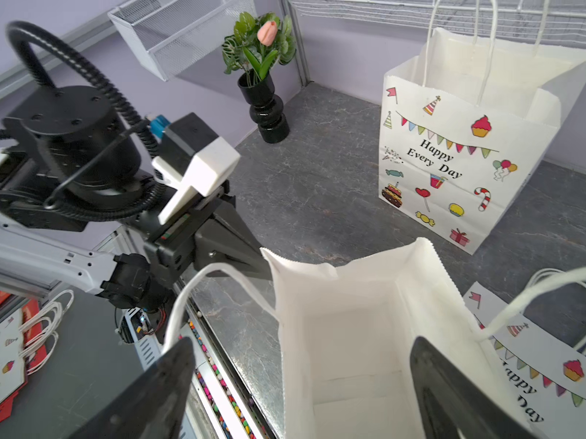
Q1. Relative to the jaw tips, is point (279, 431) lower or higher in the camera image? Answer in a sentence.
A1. Point (279, 431) is lower in the camera image.

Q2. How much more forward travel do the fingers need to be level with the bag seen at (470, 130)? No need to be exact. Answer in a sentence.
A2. The gripper's remaining advance to be level with the bag seen at (470, 130) is 10 inches.

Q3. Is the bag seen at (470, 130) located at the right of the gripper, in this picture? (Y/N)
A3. Y

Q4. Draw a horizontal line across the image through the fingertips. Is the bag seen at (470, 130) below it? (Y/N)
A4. N.

